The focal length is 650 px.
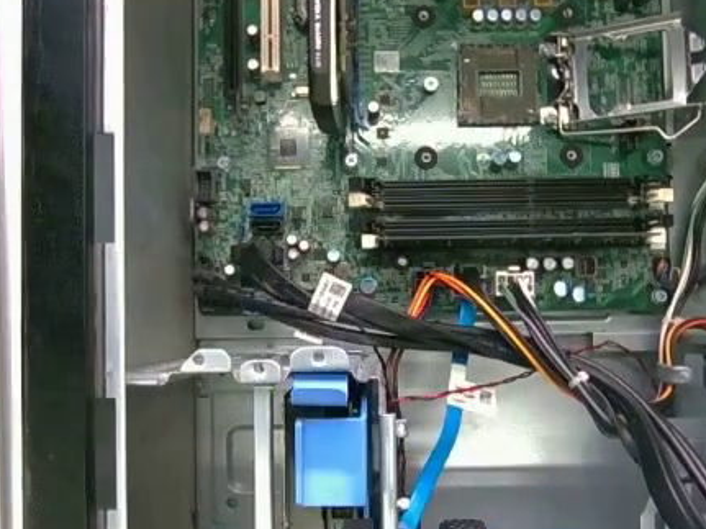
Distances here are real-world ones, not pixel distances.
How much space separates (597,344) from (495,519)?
10.8 cm

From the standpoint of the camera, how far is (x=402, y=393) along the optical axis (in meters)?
0.342

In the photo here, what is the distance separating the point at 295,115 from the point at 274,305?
0.377 ft

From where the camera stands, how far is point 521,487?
13.42 inches

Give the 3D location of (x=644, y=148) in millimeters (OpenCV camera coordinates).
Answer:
(150, -60, 334)

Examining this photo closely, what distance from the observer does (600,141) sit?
0.337 m

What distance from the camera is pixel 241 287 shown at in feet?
0.983

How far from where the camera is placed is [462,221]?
0.323 metres

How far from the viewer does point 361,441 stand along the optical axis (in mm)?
191

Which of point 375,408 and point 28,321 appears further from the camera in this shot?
point 375,408

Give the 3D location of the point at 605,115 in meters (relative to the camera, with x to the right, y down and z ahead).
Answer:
(0.125, -0.074, 0.323)

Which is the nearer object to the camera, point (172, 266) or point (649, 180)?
point (172, 266)

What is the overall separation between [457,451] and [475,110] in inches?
7.08

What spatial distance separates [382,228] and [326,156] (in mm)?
51

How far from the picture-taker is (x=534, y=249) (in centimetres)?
32.7

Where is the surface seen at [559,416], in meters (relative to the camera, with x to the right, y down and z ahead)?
(0.111, 0.082, 0.344)

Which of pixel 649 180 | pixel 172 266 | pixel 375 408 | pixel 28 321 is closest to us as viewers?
pixel 28 321

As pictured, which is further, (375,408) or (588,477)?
(588,477)

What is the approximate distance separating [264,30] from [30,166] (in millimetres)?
181

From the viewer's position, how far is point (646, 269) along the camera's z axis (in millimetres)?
330

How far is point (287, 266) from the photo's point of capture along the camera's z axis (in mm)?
333

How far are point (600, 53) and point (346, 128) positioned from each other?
13.9 cm

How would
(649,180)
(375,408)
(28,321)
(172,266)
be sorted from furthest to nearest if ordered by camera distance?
1. (649,180)
2. (172,266)
3. (375,408)
4. (28,321)
